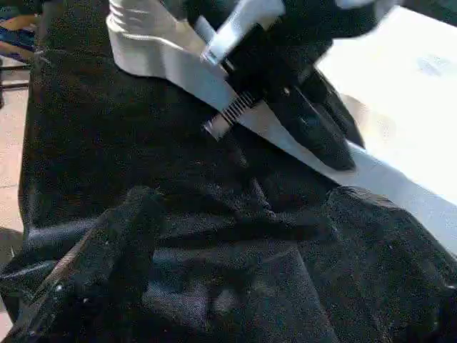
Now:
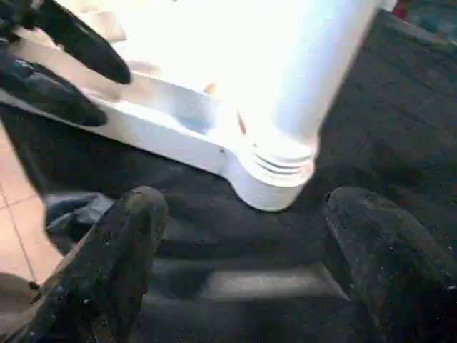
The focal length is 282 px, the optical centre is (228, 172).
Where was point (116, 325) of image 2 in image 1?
on the gripper
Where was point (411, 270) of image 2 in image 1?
on the gripper
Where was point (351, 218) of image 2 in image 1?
on the gripper
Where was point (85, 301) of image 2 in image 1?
on the gripper
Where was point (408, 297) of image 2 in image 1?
on the gripper
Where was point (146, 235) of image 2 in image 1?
on the gripper
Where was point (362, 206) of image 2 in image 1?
on the gripper
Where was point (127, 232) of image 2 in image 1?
on the gripper
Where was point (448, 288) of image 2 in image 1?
on the gripper
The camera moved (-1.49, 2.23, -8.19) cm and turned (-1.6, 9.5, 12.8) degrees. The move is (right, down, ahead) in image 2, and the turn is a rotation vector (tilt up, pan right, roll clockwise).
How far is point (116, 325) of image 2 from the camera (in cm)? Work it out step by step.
Same point in image 1: it moves with the camera, so can't triangulate
Estimated depth: about 6.6 cm
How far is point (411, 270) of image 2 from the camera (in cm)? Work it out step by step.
Same point in image 1: it moves with the camera, so can't triangulate
Estimated depth: about 6.5 cm
